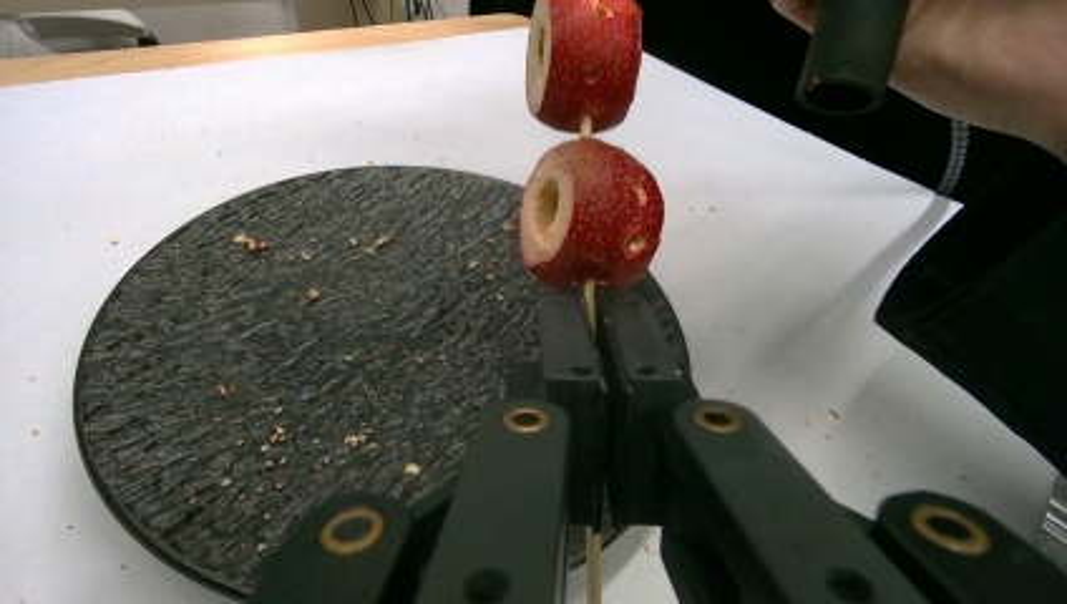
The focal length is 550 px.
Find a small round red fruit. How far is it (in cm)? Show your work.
Location: (590, 215)
Endpoints: (592, 139), (592, 280)
Size in pixels = 280 - 139 = 141 px
Real size ~ 2.6 cm
Depth = focal length * real size / size in pixels = 550 * 2.6 / 141 = 10.1 cm
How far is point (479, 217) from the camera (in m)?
0.268
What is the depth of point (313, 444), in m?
0.172
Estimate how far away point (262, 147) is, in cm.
31.1
